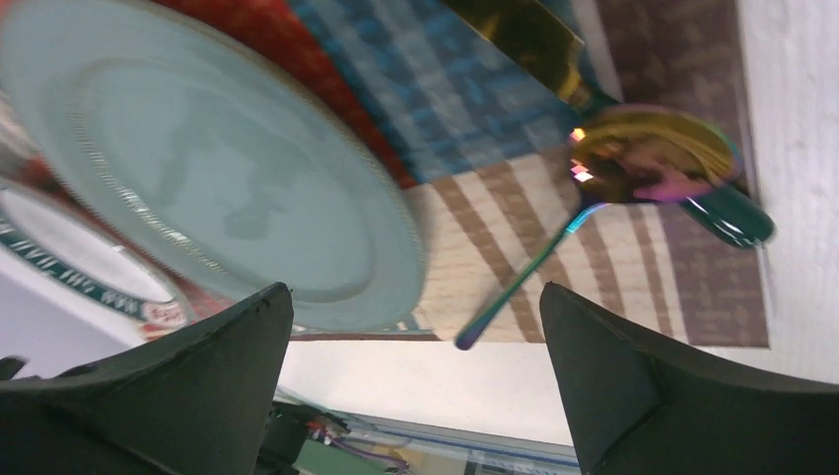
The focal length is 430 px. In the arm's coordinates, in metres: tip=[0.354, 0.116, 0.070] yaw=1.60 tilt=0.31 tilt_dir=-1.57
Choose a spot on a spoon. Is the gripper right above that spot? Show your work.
Spoon: at (651, 155)
Where the gripper would land: (455, 191)
Offset right in the image ≈ 0.055 m
Offset up in the image ≈ 0.061 m
Image right, in the arm's axes = (cos(yaw), sin(yaw)) = (cos(1.60), sin(1.60)) = (-0.029, 1.000)
Image up, in the arm's axes = (-sin(yaw), cos(yaw)) = (-1.000, -0.029)
Move = offset right × image right + offset up × image up = 0.055 × (-0.029, 1.000) + 0.061 × (-1.000, -0.029) = (-0.063, 0.053) m
Target = tip + move = (0.354, 0.116) + (-0.063, 0.053) = (0.291, 0.169) m
Length of the move = √((-0.063)² + 0.053²) = 0.082 m
Lined up (within 0.02 m)? 0.082 ≥ 0.02, so no
